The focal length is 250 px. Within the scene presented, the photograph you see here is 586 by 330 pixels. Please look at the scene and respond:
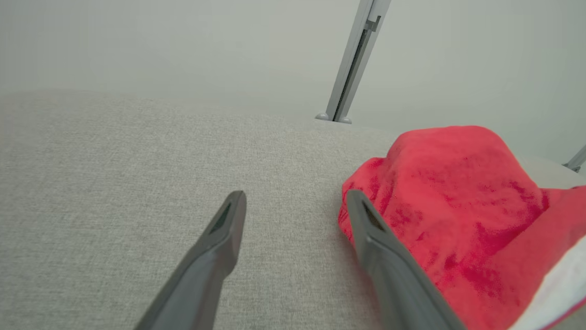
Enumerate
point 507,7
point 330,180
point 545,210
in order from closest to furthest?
point 545,210 < point 330,180 < point 507,7

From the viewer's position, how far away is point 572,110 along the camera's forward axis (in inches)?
32.53

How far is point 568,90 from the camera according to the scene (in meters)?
0.781

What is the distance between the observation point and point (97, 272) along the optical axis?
148mm

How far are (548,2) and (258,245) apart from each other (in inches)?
37.74

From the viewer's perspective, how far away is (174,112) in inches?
12.92

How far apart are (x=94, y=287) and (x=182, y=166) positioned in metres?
0.119

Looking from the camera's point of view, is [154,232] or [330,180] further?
[330,180]

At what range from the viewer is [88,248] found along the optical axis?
6.23 inches

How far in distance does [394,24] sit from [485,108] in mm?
435

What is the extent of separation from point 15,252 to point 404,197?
0.795 ft

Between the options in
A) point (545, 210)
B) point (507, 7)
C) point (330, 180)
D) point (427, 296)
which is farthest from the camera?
point (507, 7)

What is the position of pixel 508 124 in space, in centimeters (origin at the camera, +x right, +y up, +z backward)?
(74.1, 14.1, -84.0)

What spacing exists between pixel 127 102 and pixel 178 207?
215 mm

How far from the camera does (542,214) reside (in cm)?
16.4

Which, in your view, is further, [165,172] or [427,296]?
[165,172]

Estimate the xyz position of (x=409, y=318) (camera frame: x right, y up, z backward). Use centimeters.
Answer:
(2.7, -3.6, -5.6)

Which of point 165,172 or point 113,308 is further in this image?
point 165,172

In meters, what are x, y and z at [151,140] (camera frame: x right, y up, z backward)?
(-0.145, 0.025, -0.265)

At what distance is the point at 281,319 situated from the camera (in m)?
0.145

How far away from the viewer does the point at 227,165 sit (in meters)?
0.251

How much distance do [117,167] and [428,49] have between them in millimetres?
752

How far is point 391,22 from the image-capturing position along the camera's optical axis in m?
0.633
